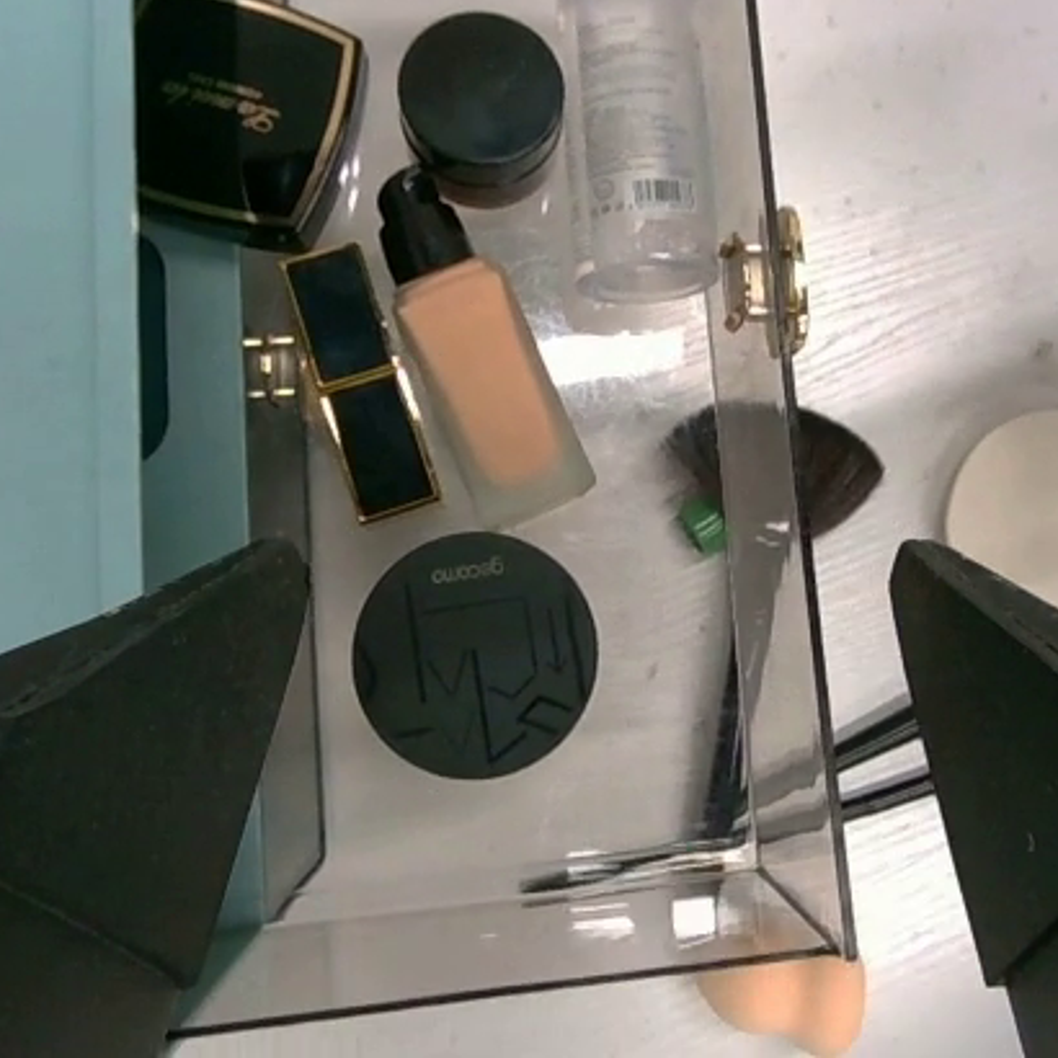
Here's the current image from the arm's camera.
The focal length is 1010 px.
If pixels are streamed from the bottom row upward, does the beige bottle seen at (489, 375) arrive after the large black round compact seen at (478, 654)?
Yes
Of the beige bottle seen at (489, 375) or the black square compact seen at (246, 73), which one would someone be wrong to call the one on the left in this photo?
The beige bottle
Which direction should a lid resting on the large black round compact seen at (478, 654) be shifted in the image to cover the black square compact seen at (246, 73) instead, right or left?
Left
